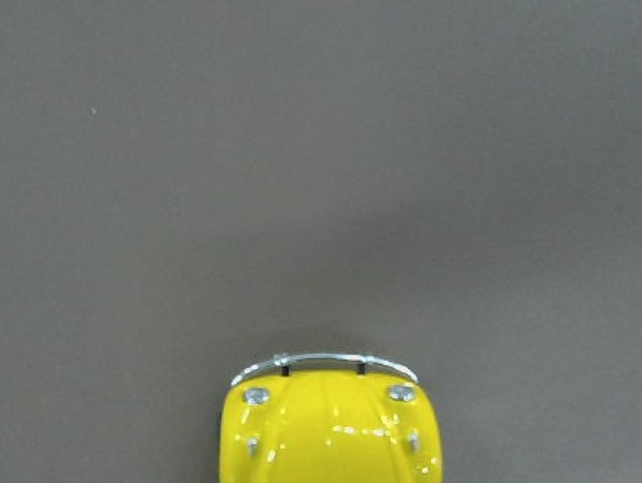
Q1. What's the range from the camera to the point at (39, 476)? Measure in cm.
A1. 15.1 cm

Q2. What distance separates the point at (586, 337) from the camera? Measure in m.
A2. 0.177 m

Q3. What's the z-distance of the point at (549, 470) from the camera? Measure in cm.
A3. 17.0 cm

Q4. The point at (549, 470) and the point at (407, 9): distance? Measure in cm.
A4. 12.5 cm

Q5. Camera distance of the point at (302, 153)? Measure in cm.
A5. 17.2 cm

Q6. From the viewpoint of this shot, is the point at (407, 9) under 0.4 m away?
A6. yes

